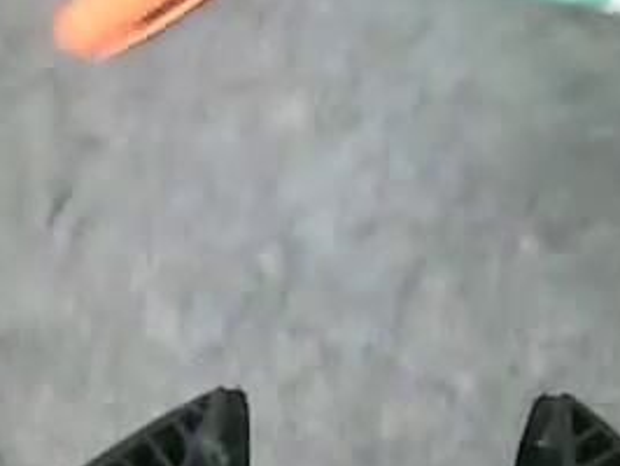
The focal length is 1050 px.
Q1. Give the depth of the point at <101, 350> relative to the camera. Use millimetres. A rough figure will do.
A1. 238

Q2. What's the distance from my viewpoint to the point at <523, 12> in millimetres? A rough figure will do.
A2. 227

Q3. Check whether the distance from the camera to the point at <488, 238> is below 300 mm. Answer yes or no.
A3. Yes

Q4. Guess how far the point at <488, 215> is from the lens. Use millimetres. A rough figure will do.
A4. 228

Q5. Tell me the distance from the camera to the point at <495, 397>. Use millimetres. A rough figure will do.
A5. 227

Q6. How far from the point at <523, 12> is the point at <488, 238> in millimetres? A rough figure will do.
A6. 49

